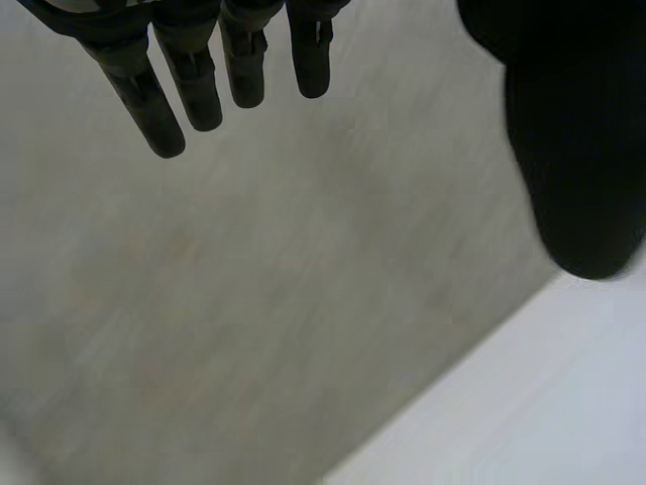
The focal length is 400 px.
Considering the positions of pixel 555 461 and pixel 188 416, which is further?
pixel 188 416

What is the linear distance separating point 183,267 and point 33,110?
11.26 inches

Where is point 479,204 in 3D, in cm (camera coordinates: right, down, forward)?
(26.7, -7.1, 67.7)

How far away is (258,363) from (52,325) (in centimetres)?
27.4

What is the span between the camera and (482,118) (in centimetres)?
69.1

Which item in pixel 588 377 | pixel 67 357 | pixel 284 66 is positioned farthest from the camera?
pixel 284 66

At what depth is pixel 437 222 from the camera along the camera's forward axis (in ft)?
2.148

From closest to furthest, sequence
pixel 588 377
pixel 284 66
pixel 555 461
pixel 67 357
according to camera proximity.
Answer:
pixel 555 461 < pixel 588 377 < pixel 67 357 < pixel 284 66

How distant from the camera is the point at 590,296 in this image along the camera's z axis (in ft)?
1.876

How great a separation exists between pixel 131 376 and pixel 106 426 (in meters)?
0.070

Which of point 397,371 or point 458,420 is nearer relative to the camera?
point 458,420

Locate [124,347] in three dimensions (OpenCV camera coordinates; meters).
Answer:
(-0.268, 0.136, 0.529)

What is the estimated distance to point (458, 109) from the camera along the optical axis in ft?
2.235

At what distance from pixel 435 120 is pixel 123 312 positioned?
566 millimetres

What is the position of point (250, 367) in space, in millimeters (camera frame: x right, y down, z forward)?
(-105, 174, 566)

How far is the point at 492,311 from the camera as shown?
666 mm

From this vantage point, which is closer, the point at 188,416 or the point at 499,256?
the point at 188,416

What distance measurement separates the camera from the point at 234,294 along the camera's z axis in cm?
56.9

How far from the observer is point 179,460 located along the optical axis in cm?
53.4

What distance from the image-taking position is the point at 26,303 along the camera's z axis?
506 millimetres

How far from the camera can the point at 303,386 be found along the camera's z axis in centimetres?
58.2

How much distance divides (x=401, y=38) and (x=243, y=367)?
1.923ft

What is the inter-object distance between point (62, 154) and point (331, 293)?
1.380 ft
